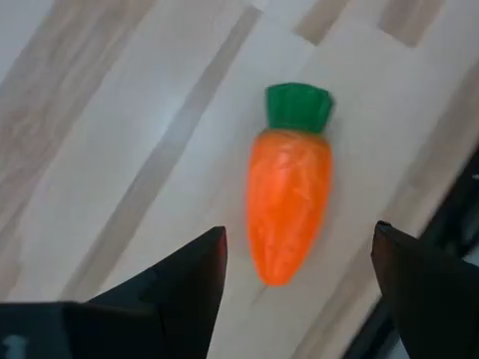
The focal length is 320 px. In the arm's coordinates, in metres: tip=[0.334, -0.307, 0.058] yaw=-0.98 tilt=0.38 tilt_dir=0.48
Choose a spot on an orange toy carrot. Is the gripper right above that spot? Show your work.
Orange toy carrot: pixel (289, 169)
Where the gripper would land: (288, 229)
Gap right in the image ≈ 0.001 m
Gap up in the image ≈ 0.026 m
Image right, in the arm's axes = (cos(yaw), sin(yaw)) = (cos(-0.98), sin(-0.98)) = (0.557, -0.830)
Image up, in the arm's axes = (-sin(yaw), cos(yaw)) = (0.830, 0.557)
Move = gap right * image right + gap up * image up = 0.001 * (0.557, -0.830) + 0.026 * (0.830, 0.557) = (0.022, 0.014) m
Target = tip + move = (0.334, -0.307) + (0.022, 0.014) = (0.356, -0.293) m
Length of the move = sqrt(0.022^2 + 0.014^2) = 0.026 m
Lined up (within 0.02 m)? 0.026 >= 0.02, so no
